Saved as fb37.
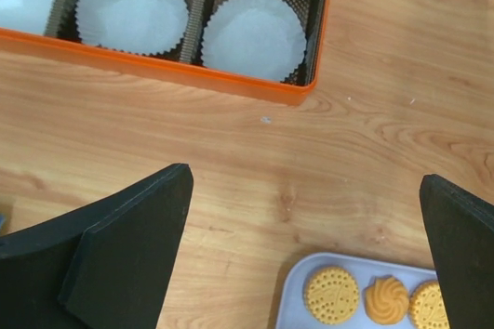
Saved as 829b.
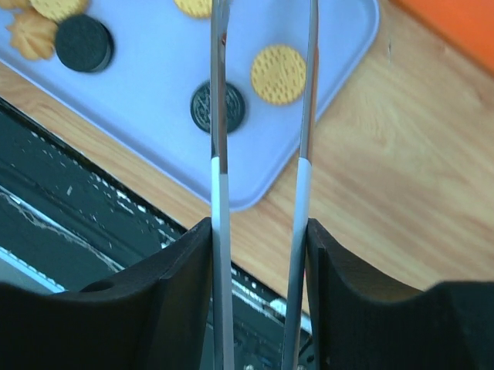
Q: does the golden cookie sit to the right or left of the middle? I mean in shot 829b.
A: left
